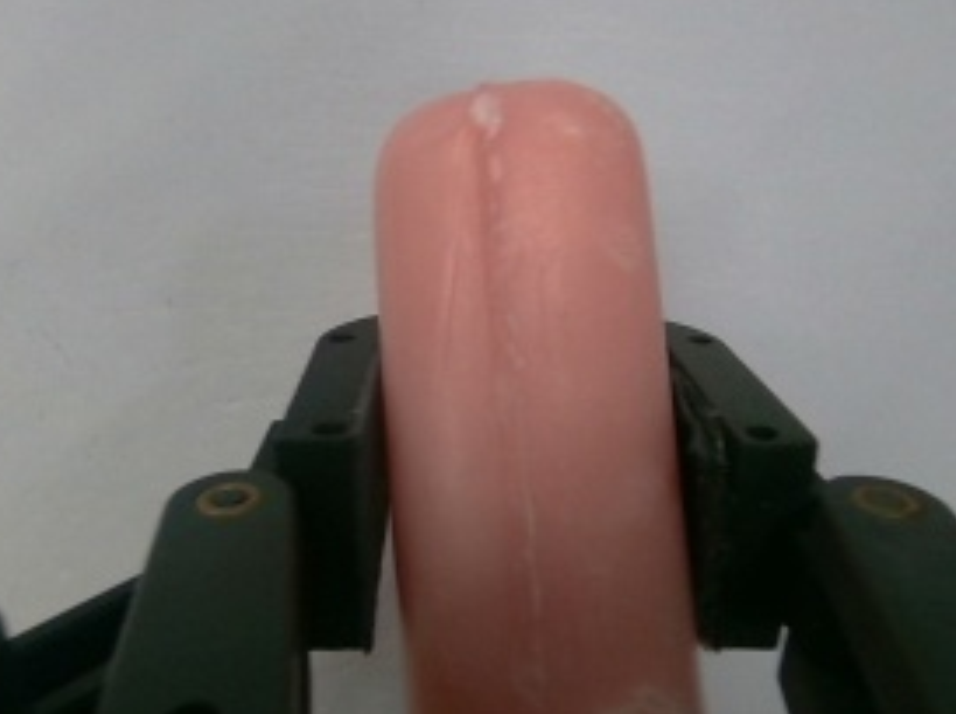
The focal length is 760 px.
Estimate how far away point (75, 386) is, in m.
0.126
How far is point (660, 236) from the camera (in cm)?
13.1
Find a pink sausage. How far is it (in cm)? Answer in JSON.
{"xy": [555, 705], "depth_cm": 7.4}
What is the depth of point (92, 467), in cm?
12.4
